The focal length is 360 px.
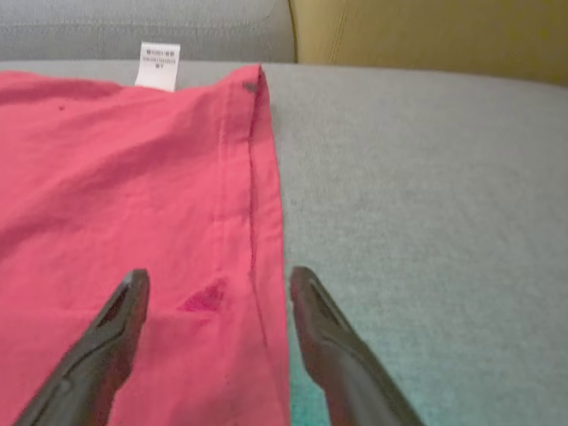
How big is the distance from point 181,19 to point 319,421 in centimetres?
45.9

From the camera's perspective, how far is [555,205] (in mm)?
207

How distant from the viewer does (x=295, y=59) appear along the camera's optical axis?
48.6 centimetres

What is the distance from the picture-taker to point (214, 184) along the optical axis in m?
0.17

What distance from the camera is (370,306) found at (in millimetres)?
148

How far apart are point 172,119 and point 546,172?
208 mm

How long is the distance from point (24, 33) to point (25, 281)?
417 millimetres

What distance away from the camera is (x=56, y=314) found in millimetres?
116

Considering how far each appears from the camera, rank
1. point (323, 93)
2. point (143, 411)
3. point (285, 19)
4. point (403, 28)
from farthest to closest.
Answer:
point (285, 19) > point (403, 28) > point (323, 93) > point (143, 411)

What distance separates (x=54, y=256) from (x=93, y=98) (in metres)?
0.12

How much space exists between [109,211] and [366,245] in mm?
115

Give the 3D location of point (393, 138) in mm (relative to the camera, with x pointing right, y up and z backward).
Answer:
(63, 43, -227)

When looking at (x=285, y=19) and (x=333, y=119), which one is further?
(x=285, y=19)

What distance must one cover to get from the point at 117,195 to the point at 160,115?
0.222ft

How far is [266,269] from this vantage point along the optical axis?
14.4cm

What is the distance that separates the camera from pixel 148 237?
146 mm

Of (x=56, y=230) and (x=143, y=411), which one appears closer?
(x=143, y=411)

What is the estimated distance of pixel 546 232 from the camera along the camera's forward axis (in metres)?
0.19

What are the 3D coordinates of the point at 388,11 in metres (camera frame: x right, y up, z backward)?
(0.098, 0.192, -0.368)

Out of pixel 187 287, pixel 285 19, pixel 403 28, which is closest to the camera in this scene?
pixel 187 287

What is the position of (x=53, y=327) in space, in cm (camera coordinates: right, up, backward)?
(-7.8, -4.0, -11.1)

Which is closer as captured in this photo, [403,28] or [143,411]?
[143,411]

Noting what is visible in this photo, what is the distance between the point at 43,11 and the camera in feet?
1.30
